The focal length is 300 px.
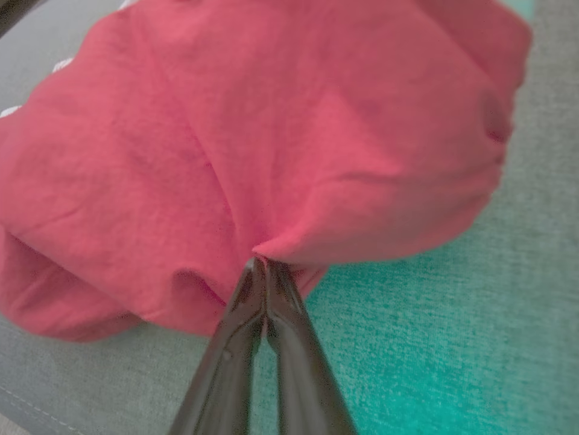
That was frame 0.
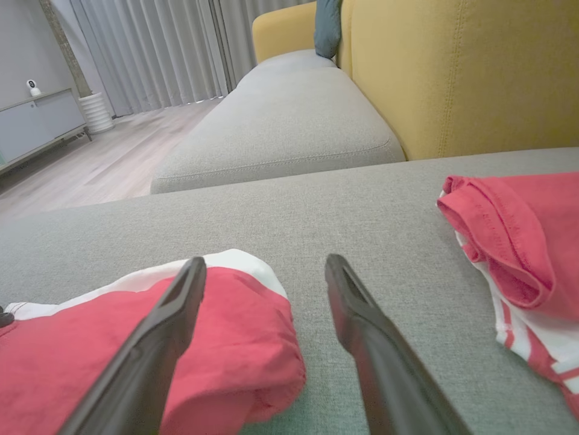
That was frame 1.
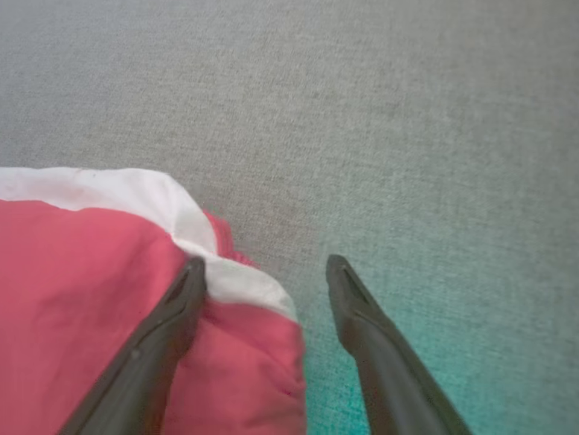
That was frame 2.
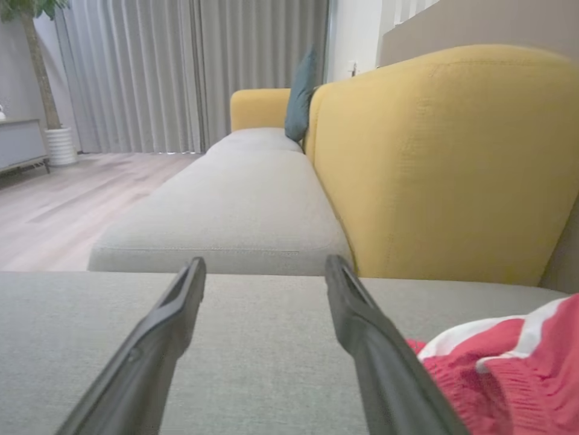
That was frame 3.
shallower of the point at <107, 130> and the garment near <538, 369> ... the garment near <538, 369>
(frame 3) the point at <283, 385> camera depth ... 23.5 centimeters
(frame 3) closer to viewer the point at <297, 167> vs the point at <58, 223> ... the point at <297, 167>
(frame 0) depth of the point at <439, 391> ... 9.0 centimeters
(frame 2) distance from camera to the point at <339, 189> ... 13.3 centimeters
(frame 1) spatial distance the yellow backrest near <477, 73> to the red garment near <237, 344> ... 51.7 centimeters
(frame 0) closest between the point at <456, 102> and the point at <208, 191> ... the point at <456, 102>
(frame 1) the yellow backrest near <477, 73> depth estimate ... 46.5 centimeters
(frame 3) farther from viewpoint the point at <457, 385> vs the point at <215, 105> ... the point at <215, 105>
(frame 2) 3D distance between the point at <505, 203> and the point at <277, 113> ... 10.7 centimeters
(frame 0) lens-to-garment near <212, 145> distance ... 9.8 centimeters
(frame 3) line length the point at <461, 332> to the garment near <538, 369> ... 5.6 centimeters
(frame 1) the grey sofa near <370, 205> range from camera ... 31.3 centimeters
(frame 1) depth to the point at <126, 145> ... 238.6 centimeters
